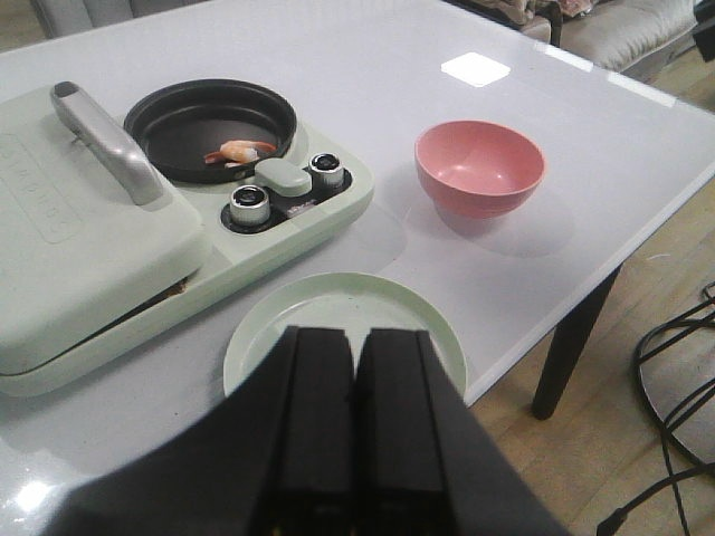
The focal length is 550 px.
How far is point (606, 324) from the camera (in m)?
1.525
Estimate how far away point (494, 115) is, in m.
0.742
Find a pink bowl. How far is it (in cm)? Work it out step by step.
Location: (480, 168)
Edges: (418, 169), (544, 169)
Span in the image = 544 - 418 = 126 px
Real span ≈ 13.2 cm
Depth = focal length × real span / span in the image = 550 × 13.2 / 126 = 57.6 cm
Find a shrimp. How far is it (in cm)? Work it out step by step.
Location: (237, 151)
Edges: (205, 157), (275, 147)
Span in the image = √((275 - 205)² + (157 - 147)²) = 71 px
Real span ≈ 6.7 cm
Depth = focal length × real span / span in the image = 550 × 6.7 / 71 = 51.9 cm
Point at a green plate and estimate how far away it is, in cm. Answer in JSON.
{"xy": [353, 304], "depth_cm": 48.3}
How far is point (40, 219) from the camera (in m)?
0.395
